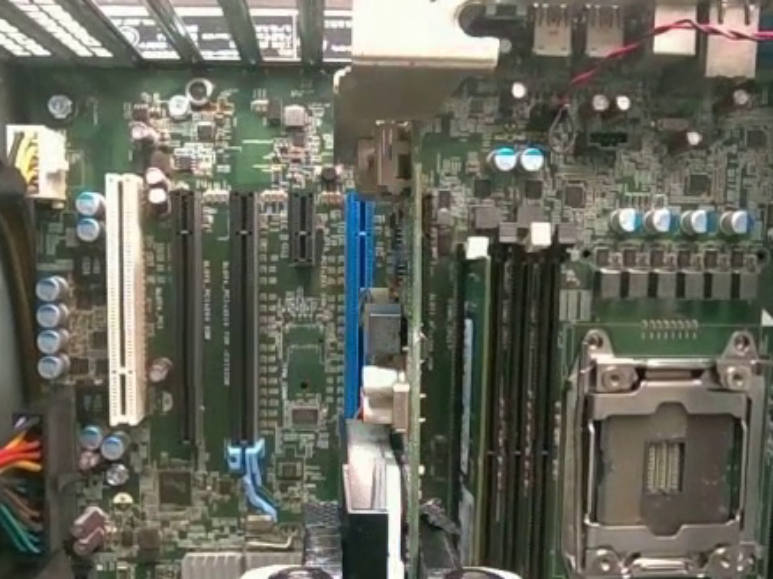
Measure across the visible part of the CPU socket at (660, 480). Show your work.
Actual size ≈ 8.3 cm
Edge pixels: (655, 576), (667, 359)
Size in pixels = √((667 - 655)² + (576 - 359)²) = 217 px
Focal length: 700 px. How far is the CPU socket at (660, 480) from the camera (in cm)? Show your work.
Depth = focal length × actual size / size in pixels = 700 × 8.3 / 217 = 26.8 cm
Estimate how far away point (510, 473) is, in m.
0.255
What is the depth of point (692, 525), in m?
0.259
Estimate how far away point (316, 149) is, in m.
0.248
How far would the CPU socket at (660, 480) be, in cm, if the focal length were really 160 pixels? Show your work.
Depth = focal length × actual size / size in pixels = 160 × 8.3 / 217 = 6.1 cm
